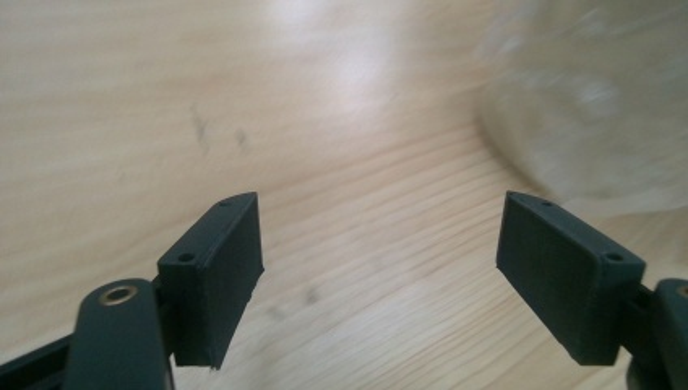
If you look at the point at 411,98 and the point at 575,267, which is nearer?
the point at 575,267

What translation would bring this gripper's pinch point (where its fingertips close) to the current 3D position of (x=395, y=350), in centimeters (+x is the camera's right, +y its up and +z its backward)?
(1.2, -5.7, -3.4)

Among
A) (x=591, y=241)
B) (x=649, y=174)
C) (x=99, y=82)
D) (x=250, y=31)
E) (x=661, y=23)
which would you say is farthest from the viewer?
(x=250, y=31)

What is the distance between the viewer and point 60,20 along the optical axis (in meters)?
0.26

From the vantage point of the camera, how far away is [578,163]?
0.18 meters

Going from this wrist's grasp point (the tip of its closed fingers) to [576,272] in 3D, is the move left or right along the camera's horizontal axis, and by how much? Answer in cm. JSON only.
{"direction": "right", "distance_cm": 3.9}

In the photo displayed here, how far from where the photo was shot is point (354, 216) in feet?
0.61

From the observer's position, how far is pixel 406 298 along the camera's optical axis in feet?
0.53

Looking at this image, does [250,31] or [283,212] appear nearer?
[283,212]

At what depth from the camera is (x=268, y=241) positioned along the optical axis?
17.0cm

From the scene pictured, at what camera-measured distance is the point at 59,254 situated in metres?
0.15

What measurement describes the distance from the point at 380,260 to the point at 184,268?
0.386ft

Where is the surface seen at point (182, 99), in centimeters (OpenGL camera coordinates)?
(-10.2, 6.0, -22.1)

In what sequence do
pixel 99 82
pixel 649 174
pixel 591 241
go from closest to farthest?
pixel 591 241 → pixel 649 174 → pixel 99 82

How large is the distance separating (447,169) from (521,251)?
0.13 meters

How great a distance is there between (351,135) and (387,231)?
71mm

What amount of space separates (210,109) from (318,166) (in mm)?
80

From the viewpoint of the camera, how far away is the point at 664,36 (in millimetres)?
135

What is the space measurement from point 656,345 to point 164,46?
0.975 feet

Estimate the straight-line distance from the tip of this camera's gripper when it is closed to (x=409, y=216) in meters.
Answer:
0.08

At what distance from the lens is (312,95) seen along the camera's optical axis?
241 millimetres

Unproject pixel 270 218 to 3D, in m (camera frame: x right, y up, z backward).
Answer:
(-0.037, -0.012, -0.178)

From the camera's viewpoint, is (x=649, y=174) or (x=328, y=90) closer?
(x=649, y=174)

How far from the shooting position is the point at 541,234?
0.277 feet

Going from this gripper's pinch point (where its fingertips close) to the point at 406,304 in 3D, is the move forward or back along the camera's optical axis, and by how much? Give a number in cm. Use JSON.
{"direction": "forward", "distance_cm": 4.6}

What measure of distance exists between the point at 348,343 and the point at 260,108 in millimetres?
152

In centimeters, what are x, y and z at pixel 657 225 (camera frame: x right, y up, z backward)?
(18.5, -1.8, -20.6)
